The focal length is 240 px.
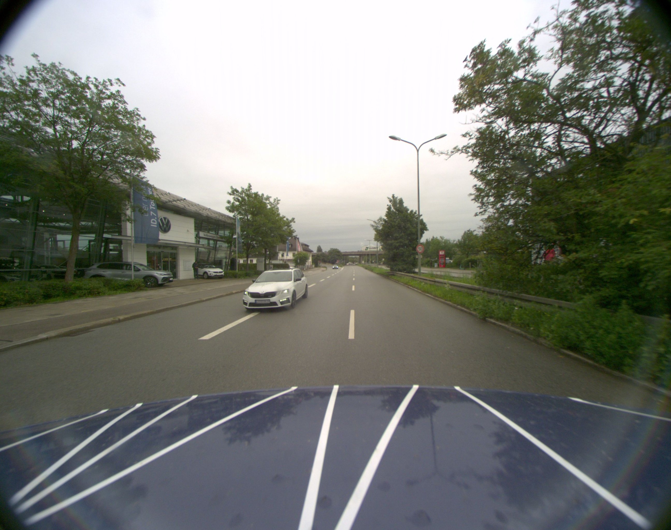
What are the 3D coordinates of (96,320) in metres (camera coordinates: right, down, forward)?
(-7.87, 1.73, 7.72)

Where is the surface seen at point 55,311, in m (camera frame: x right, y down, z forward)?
(-10.49, 1.65, 8.78)

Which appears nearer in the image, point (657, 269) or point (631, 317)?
point (657, 269)

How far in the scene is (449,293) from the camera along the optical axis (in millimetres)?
8328

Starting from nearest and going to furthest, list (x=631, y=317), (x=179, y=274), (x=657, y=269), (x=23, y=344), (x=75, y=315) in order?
(x=657, y=269) < (x=631, y=317) < (x=23, y=344) < (x=75, y=315) < (x=179, y=274)

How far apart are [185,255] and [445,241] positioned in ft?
184

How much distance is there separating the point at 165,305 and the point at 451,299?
468 inches

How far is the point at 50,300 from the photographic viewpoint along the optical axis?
416 inches

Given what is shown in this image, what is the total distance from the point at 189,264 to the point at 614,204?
1057 inches

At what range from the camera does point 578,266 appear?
3.68m

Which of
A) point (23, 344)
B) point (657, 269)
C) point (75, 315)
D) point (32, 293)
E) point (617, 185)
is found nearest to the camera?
point (657, 269)

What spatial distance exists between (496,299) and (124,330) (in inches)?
416

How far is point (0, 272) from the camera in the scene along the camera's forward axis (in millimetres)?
12175

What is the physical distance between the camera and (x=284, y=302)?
796cm

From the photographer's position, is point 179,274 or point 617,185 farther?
point 179,274

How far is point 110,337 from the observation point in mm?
6131

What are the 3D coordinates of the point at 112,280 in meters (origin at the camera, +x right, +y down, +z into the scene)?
(-13.23, 0.78, 13.91)

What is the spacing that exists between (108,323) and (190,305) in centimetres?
339

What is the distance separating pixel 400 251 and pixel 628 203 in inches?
718

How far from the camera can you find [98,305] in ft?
33.0

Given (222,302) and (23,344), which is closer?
(23,344)

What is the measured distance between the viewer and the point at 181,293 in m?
13.9

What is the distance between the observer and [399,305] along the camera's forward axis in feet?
29.9
